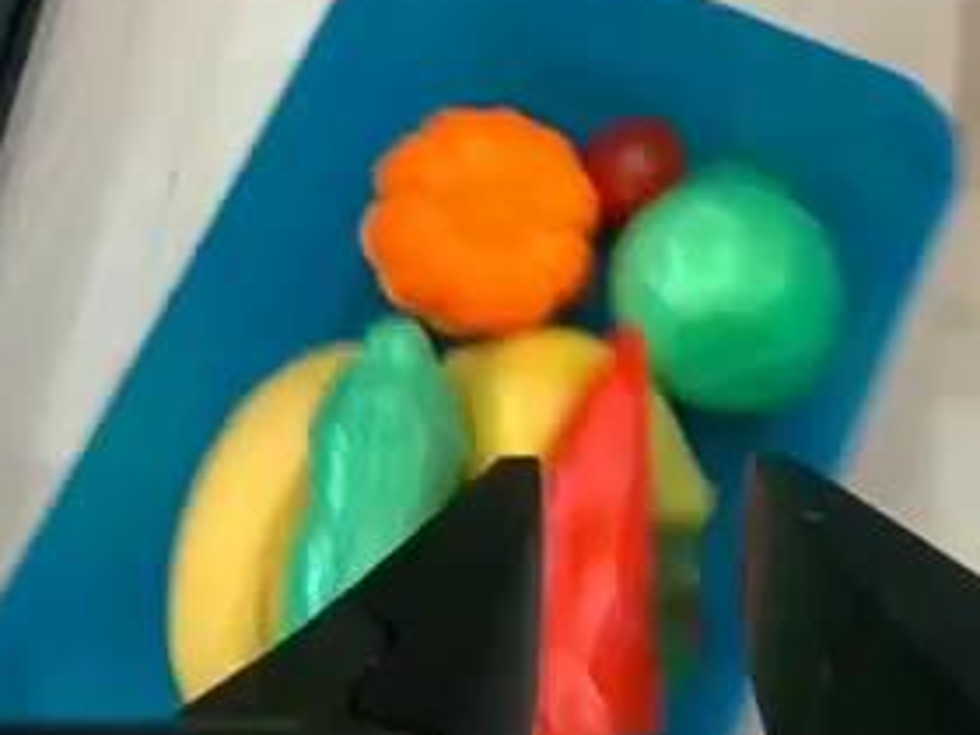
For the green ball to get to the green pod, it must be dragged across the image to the left.
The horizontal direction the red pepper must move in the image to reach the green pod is left.
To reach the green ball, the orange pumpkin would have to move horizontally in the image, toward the right.
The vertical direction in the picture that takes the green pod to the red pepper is down.
